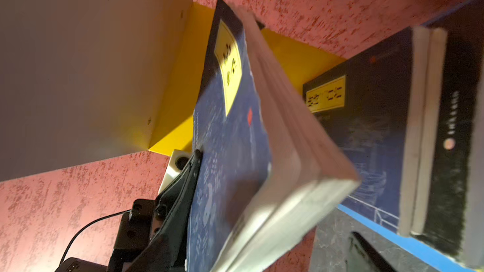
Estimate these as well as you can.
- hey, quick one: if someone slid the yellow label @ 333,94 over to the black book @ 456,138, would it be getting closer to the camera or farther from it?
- Closer.
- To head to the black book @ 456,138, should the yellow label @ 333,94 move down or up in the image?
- Down.
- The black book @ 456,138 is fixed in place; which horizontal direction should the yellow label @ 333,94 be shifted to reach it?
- Right.
